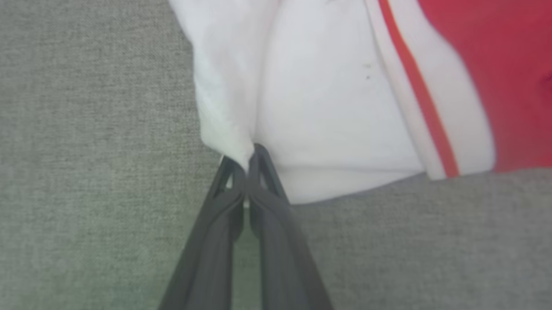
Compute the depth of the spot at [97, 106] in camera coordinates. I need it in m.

0.116

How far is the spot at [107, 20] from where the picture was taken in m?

0.119

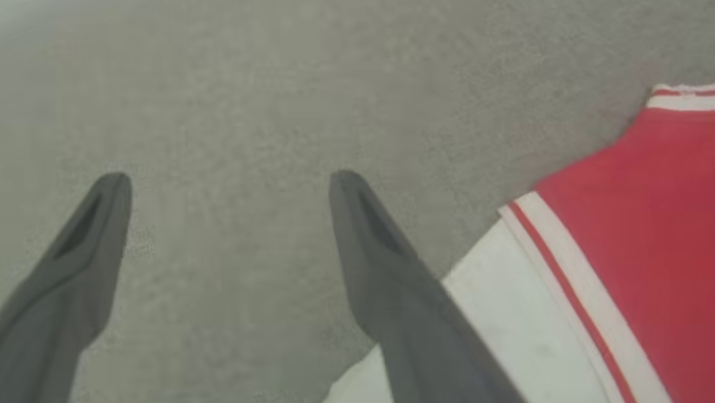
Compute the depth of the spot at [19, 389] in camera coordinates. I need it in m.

0.058

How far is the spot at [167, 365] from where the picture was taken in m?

0.224

